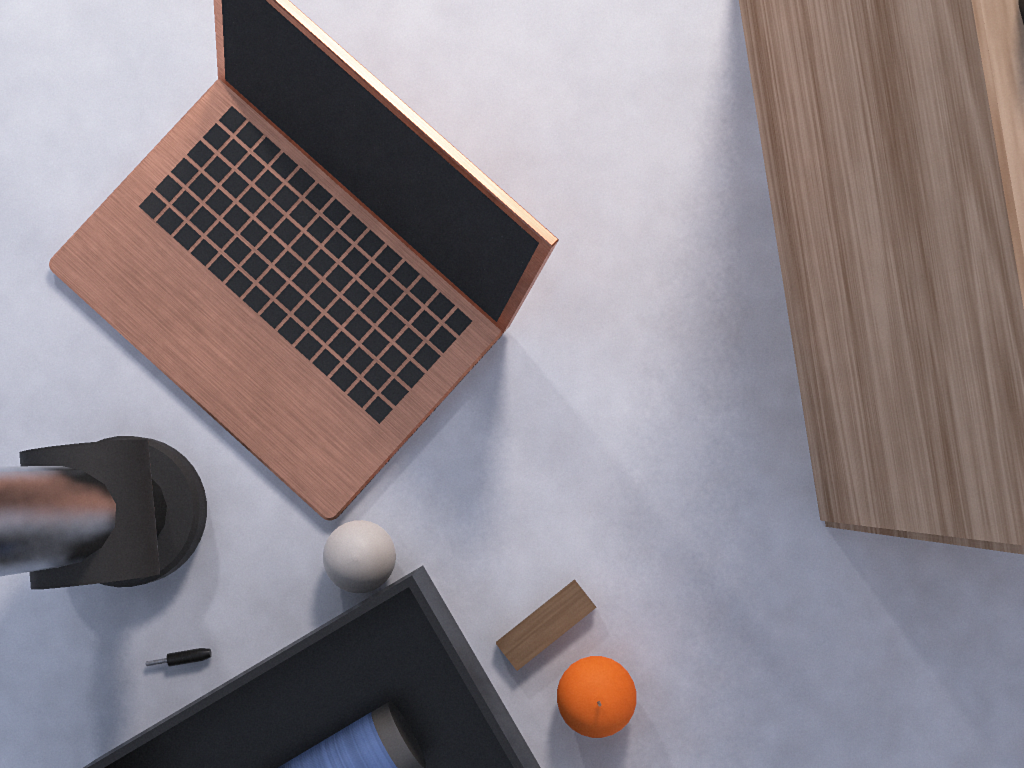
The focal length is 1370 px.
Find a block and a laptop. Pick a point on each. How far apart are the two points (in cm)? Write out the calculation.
Block: at (545, 625), depth ≈ 108.1 cm
Laptop: at (307, 256), depth ≈ 110.4 cm
Gap across the image ≈ 35.0 cm
Depth gap = 110.4 − 108.1 = 2.3 cm
Straight-line distance = √(gap across the image² + depth gap²) = √(35.0² + 2.3²) = 35.1 cm
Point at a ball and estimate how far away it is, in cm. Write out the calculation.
Pixel: (359, 556)
Edge pixels: (323, 556), (395, 556)
Size in pixels = 395 − 323 = 72 px
True size ≈ 5.5 cm
Distance = focal length × true size / size in pixels = 1370 × 5.5 / 72 = 104.7 cm
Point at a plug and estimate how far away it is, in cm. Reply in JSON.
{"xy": [183, 657], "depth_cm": 108.4}
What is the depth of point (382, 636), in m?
1.092
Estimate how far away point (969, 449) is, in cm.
72.1
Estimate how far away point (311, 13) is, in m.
1.132
